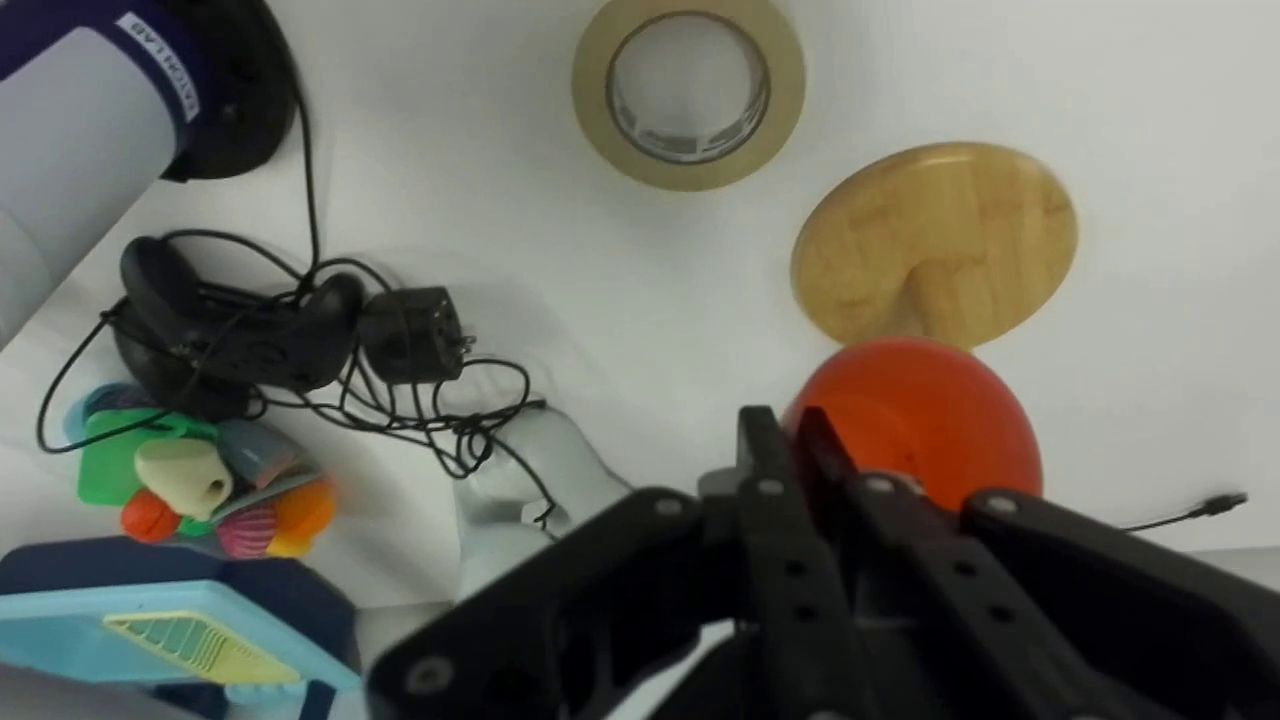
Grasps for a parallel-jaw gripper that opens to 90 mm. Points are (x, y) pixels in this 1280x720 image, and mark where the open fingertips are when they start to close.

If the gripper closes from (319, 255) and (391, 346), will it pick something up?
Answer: No

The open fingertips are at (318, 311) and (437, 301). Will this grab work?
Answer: No

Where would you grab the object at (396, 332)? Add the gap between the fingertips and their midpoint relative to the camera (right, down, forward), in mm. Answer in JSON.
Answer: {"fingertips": [[350, 317], [475, 359]], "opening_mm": 90, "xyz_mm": [-162, -16, 523]}

